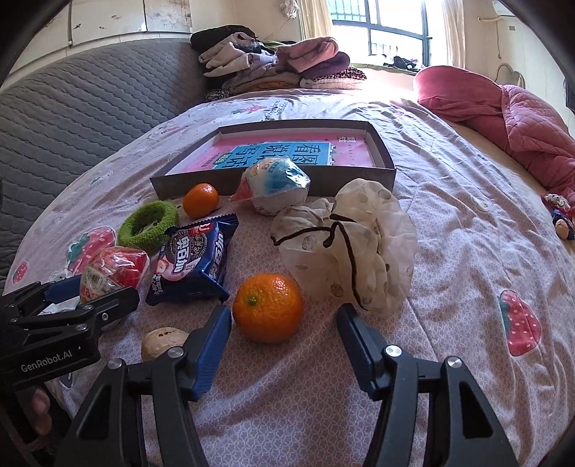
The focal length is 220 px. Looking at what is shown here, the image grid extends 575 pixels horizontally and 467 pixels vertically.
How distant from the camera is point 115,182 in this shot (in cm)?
34.6

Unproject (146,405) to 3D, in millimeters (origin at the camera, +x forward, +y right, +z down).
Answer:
(87, -83, 92)

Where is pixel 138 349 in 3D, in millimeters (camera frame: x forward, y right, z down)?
(116, -100, 67)

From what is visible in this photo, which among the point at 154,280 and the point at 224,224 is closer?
the point at 154,280

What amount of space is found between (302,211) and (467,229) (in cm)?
17.2

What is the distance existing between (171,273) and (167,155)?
0.349 m

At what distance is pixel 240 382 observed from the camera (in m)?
0.105

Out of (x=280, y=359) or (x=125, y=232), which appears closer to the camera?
(x=280, y=359)

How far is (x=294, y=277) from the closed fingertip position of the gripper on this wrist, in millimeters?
21

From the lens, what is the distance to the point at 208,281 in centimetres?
12.8

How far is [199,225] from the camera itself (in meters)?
0.155

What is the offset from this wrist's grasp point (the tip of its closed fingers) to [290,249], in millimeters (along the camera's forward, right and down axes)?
(1, 2, -38)

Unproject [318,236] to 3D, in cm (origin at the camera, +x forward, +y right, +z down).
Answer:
(12.2, 1.8, -0.8)

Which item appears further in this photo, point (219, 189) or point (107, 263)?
point (219, 189)

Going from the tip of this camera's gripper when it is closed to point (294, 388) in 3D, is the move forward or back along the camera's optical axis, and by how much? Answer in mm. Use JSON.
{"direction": "back", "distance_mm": 30}

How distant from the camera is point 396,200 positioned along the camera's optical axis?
12.9 centimetres

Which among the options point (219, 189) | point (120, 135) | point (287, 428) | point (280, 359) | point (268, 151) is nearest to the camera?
point (287, 428)

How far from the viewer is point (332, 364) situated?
0.106 m

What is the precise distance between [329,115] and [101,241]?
1.760 ft

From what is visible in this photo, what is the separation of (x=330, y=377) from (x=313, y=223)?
0.096 m

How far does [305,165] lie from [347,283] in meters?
0.132

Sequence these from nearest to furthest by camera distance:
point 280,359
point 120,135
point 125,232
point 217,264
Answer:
point 280,359, point 217,264, point 125,232, point 120,135

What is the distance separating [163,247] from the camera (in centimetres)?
15.2

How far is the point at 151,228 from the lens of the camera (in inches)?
8.07

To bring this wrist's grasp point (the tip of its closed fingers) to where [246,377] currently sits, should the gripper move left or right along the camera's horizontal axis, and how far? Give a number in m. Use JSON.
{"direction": "left", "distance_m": 0.023}

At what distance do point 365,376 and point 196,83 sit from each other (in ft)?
5.021

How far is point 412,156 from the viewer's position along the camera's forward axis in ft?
0.935
